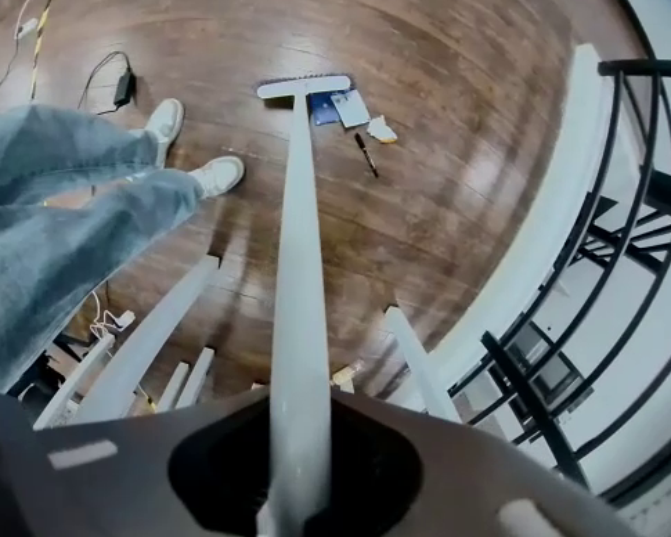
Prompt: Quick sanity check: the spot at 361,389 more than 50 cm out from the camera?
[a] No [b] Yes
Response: b

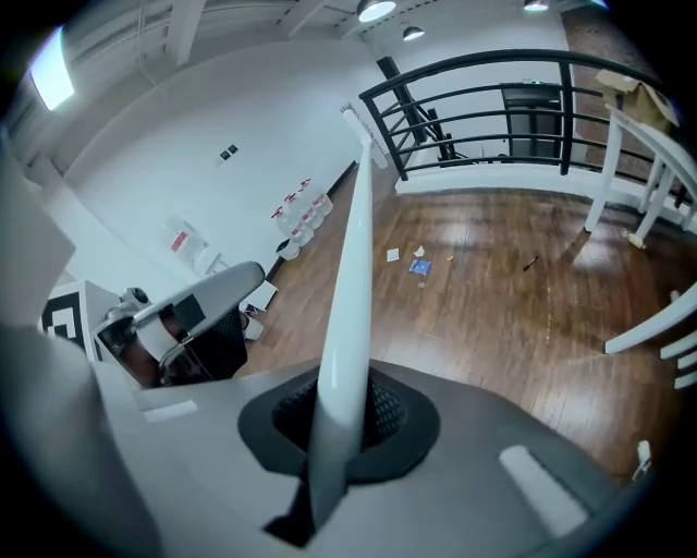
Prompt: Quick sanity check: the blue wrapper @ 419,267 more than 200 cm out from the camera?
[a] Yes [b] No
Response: b

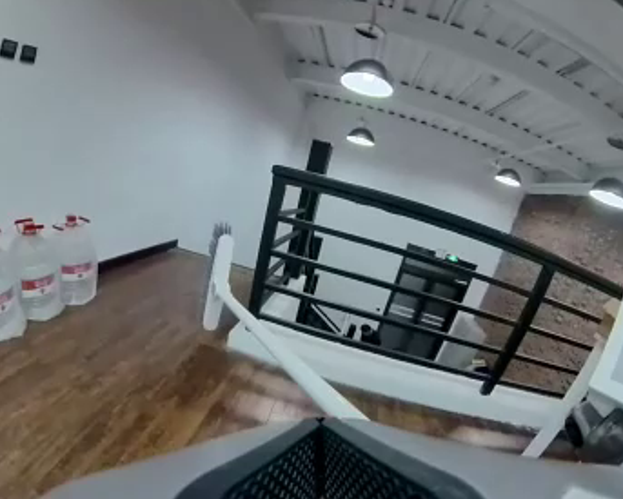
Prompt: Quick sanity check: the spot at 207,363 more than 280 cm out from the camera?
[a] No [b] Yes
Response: a

